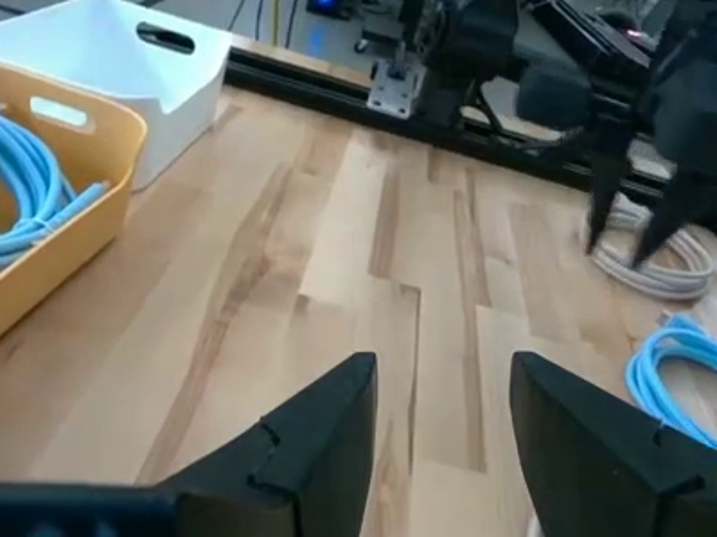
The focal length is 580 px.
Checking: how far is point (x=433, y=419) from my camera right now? 0.358m.
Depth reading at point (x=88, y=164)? 0.413m.
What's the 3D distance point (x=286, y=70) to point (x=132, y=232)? 0.377m.
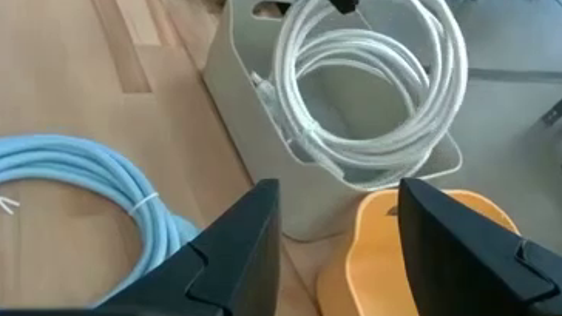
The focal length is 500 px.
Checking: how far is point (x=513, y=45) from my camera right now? 3.158m.
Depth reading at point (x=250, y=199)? 0.096m.
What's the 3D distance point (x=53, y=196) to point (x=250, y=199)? 0.240m.
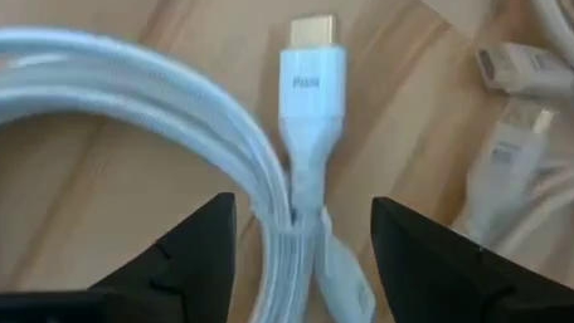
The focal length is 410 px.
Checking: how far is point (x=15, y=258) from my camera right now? 0.118m.
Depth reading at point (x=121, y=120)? 0.121m.
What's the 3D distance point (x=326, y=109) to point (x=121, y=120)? 0.062m.
